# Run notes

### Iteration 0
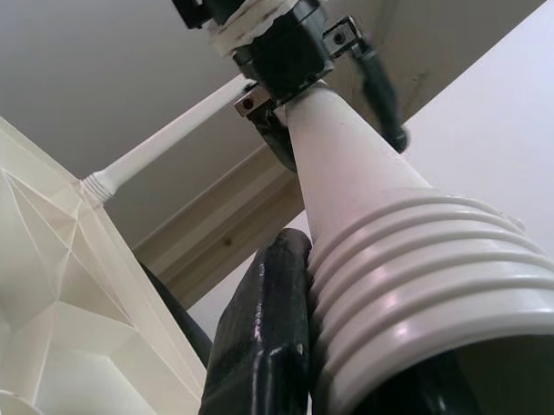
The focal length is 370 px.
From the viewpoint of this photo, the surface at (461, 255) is 6.1 centimetres away.

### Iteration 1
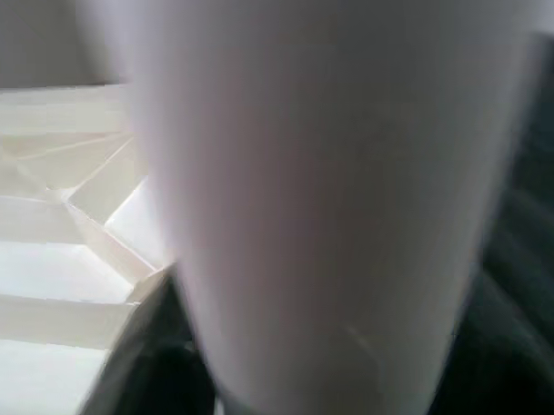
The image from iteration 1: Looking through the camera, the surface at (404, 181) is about 5.4 centimetres away.
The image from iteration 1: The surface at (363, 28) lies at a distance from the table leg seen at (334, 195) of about 2.2 centimetres.
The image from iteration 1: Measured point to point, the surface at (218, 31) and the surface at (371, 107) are 2.2 centimetres apart.
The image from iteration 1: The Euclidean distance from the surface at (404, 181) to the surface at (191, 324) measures 4.2 centimetres.
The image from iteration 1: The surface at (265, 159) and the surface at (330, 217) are 1.3 centimetres apart.
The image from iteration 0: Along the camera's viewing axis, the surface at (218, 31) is 17.1 centimetres out.
